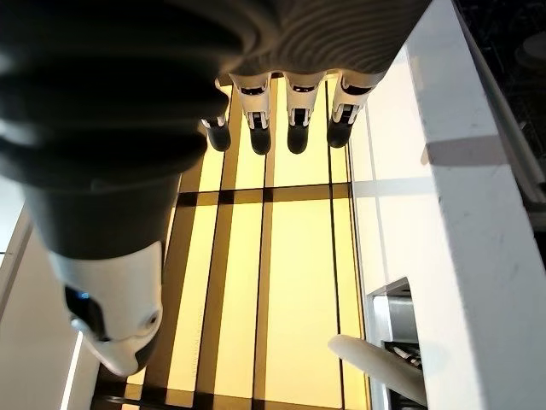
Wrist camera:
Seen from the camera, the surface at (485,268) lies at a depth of 141 mm.
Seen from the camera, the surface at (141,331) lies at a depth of 82 mm.
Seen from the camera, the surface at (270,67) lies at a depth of 90 mm.
